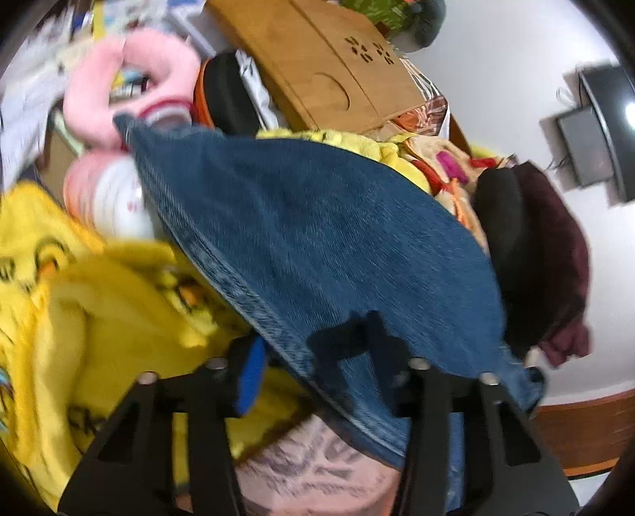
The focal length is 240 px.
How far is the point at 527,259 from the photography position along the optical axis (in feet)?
0.651

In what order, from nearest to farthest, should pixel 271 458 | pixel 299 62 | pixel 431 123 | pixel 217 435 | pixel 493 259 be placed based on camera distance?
pixel 217 435, pixel 271 458, pixel 493 259, pixel 299 62, pixel 431 123

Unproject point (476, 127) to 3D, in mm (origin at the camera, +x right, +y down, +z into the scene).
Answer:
(882, -715, 1009)

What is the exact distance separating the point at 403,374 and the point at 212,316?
0.099 metres

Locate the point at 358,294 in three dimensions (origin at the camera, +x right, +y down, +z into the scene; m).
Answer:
(0.020, 0.019, 0.118)

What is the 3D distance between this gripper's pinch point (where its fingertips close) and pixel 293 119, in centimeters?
21.6

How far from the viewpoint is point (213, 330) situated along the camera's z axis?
0.389ft

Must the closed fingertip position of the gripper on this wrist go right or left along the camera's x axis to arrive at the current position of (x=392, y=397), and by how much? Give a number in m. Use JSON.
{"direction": "right", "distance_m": 0.024}

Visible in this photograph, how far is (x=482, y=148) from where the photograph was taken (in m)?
1.048

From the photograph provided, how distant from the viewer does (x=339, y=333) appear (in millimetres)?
105

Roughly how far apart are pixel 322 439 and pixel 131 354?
0.111 meters

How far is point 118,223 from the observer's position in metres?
0.102

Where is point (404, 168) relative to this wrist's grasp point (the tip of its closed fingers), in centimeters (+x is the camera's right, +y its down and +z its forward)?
(7.3, -10.8, 5.7)

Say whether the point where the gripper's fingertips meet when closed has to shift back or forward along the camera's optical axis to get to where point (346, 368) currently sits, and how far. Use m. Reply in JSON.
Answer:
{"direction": "back", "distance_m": 0.031}

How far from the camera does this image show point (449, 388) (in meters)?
0.064

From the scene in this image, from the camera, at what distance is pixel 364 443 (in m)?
0.085

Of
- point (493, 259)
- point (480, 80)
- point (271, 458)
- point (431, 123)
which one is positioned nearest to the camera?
point (271, 458)

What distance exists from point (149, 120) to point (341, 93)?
0.258 metres

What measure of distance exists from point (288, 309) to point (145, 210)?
99 mm

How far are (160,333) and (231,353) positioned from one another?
0.174 ft

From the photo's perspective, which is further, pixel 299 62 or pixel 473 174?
pixel 473 174

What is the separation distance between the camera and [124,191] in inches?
4.16

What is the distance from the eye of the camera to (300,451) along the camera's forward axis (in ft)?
0.328

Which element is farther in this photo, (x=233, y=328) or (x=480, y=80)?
(x=480, y=80)

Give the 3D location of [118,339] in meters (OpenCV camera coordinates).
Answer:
(-0.102, 0.043, 0.088)

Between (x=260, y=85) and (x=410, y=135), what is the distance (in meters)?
0.251

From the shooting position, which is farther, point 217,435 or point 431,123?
point 431,123
